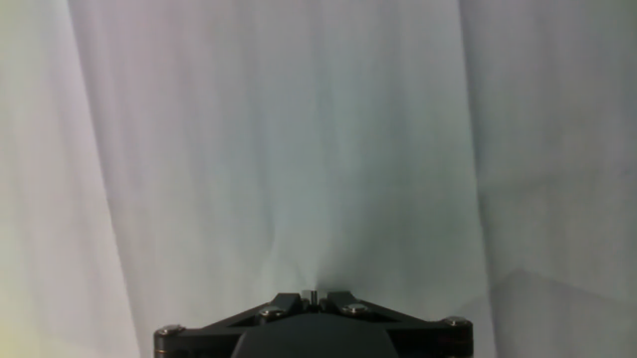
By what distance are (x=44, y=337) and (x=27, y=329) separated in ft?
0.040

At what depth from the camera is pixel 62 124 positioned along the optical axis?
0.806 ft

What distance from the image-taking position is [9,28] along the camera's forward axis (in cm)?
24.6

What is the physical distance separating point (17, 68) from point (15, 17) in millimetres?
27

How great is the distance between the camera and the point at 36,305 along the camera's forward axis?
0.266 metres

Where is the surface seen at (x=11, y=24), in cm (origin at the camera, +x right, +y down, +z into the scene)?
(-16.9, -8.2, 24.5)

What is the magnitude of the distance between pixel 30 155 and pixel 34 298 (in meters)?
0.085

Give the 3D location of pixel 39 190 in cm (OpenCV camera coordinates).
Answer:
(-16.0, 0.9, 25.6)

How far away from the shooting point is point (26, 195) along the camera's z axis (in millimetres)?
258

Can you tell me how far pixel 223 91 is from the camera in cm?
22.6

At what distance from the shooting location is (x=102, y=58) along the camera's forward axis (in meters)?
0.234

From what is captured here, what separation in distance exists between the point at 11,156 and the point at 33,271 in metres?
0.068

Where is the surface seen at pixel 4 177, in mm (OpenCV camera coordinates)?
(-183, 1, 260)

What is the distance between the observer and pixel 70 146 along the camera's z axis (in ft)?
0.809

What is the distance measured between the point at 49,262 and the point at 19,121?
0.081 m

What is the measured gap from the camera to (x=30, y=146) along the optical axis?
0.832 feet

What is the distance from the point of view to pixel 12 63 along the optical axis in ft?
0.815
